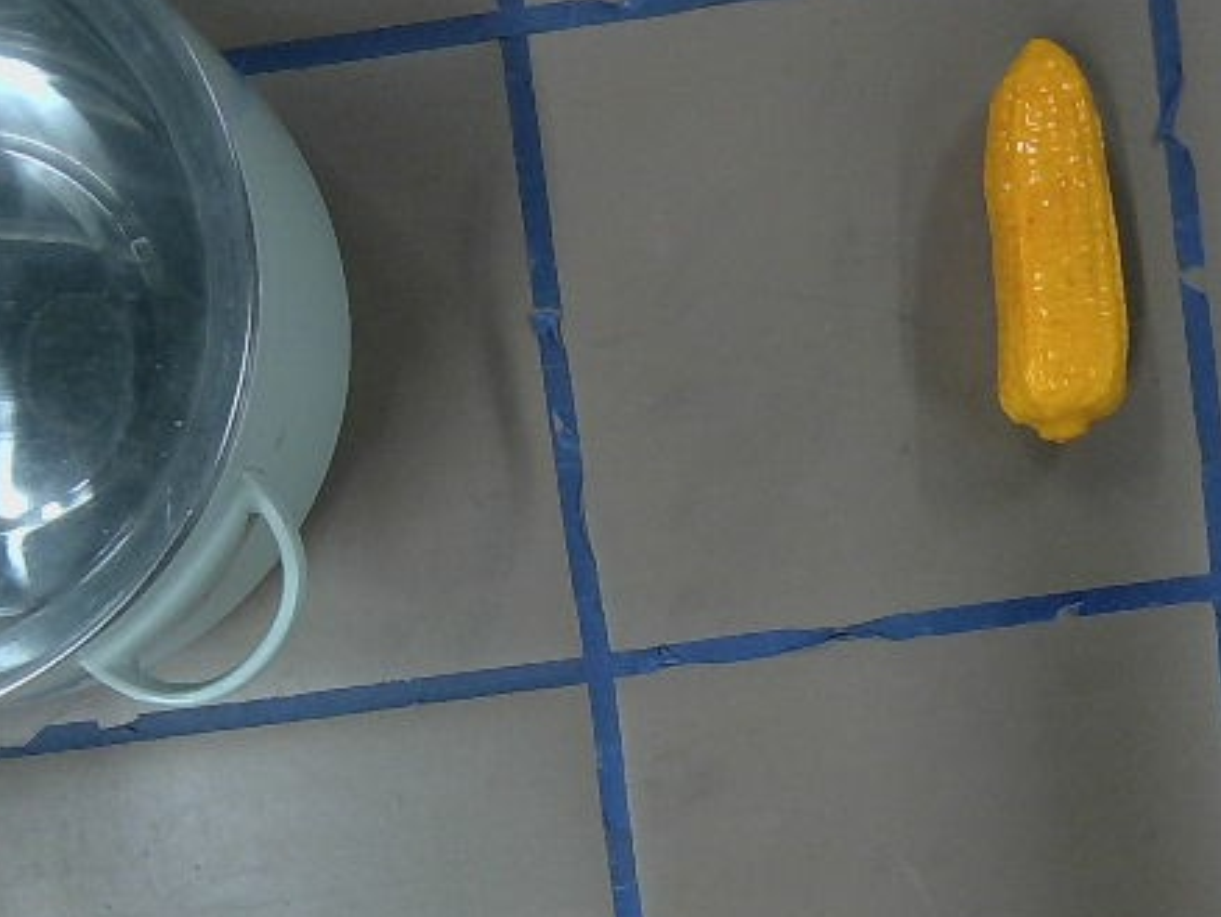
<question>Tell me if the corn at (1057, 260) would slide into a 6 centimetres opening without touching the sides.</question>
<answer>yes</answer>
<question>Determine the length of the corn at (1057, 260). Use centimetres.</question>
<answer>approximately 13.8 centimetres</answer>
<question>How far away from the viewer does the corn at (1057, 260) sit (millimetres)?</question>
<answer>approximately 440 millimetres</answer>
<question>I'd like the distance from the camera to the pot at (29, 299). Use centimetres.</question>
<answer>approximately 37.6 centimetres</answer>
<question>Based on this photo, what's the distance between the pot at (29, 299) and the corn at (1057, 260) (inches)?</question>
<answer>approximately 12.9 inches</answer>
